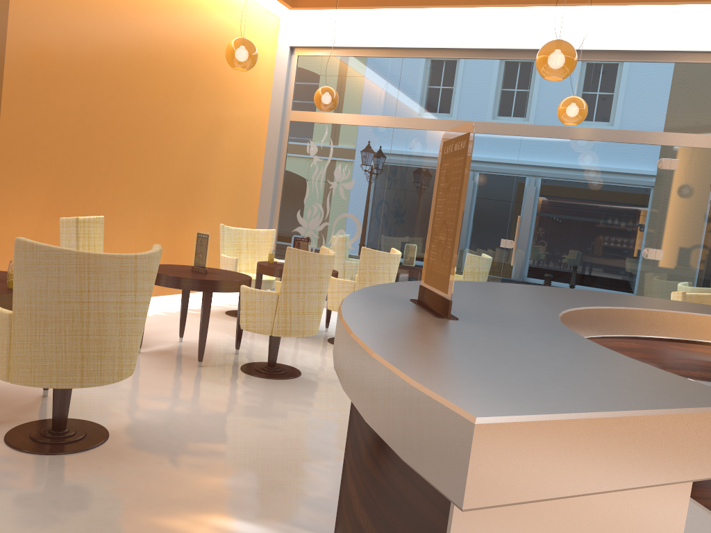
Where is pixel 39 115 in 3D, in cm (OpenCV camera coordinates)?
(-273, -130, 532)

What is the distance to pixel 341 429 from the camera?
3729 mm

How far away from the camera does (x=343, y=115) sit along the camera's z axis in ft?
27.1

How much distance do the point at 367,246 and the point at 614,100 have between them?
11.2ft

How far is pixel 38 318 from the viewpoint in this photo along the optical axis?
270cm

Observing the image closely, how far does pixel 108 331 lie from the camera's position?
9.34 feet

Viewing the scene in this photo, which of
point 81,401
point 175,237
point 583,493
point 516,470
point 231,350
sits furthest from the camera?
point 175,237

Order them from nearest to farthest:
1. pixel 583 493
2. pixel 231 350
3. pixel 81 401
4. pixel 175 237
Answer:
pixel 583 493
pixel 81 401
pixel 231 350
pixel 175 237

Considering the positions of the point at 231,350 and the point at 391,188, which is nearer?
the point at 231,350

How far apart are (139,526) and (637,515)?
2.06 m

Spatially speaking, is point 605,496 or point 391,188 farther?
point 391,188

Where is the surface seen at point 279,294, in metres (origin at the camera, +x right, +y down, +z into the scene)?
(-0.55, 0.20, 4.45)

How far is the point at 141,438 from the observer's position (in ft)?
10.5

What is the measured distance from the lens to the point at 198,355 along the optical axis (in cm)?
472

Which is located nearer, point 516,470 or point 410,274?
point 516,470

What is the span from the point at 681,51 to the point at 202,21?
17.4 ft

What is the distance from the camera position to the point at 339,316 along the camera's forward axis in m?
1.16

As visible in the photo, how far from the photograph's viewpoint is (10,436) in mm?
3007

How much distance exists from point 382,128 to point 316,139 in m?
0.97

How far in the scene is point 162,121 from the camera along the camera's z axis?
22.0ft

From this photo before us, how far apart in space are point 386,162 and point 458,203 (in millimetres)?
6871

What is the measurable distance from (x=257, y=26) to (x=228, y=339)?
4467mm

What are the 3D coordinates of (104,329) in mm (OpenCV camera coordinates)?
(-1153, 289, 2828)
